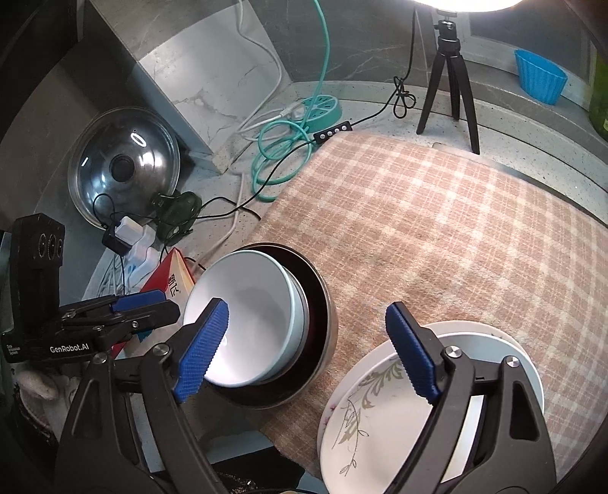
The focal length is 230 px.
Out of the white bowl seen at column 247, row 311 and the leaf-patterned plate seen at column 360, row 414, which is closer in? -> leaf-patterned plate
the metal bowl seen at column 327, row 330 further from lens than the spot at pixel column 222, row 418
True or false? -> False
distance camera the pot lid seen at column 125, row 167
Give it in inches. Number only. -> 15.1
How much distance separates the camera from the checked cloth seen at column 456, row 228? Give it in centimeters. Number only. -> 21.5
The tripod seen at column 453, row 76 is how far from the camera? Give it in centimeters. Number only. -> 22.9
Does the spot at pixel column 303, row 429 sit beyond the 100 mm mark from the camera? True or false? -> True
